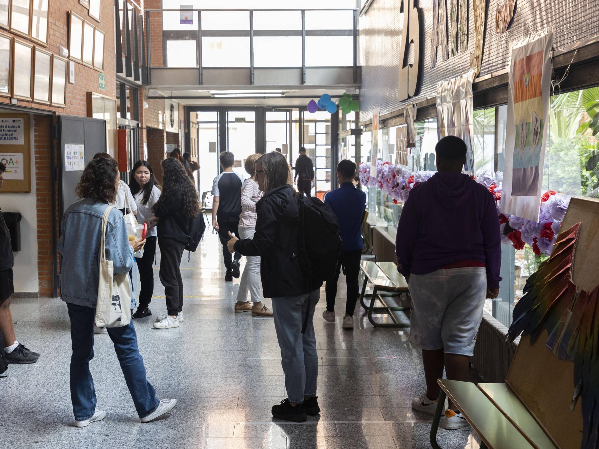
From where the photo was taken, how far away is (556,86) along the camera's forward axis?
3489 millimetres

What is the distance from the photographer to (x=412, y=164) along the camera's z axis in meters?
7.55

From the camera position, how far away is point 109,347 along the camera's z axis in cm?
528

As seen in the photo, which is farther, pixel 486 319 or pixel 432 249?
pixel 486 319

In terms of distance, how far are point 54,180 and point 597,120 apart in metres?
5.83

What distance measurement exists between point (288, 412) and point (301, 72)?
10154 mm

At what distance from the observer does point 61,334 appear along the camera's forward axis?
569 centimetres

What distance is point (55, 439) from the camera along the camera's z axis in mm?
3529

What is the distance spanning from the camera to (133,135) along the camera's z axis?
12207 millimetres

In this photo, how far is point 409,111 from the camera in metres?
7.39

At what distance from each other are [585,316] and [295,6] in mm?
11876

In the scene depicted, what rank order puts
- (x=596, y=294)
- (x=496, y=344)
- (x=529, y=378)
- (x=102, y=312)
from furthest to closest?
(x=496, y=344), (x=102, y=312), (x=529, y=378), (x=596, y=294)

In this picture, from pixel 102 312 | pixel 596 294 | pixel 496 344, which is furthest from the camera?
pixel 496 344

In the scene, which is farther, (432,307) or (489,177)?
(489,177)

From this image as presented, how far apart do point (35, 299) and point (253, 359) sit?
136 inches

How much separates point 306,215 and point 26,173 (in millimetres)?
4764

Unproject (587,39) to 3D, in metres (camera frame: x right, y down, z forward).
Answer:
(1.37, -0.88, 3.05)

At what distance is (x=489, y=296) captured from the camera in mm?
3625

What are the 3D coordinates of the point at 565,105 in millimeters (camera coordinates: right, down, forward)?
(1437, -643, 3470)

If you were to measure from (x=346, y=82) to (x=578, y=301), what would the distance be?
11185 mm

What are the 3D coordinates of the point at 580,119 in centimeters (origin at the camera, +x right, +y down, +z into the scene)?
(147, -55, 336)

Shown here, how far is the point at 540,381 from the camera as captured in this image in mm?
2618

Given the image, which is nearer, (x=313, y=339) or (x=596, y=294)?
(x=596, y=294)
